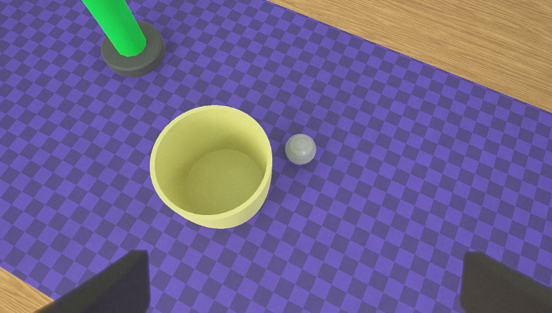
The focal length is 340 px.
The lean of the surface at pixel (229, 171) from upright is 90°.
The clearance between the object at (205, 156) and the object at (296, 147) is 3.0 cm.
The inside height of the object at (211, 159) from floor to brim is 9.9 cm.
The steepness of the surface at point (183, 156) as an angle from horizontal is 84°.
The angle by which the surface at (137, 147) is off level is 0°.
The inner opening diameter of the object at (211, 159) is 11.5 cm.
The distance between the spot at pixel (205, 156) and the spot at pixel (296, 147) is 12.5 cm.
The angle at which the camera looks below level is 69°.
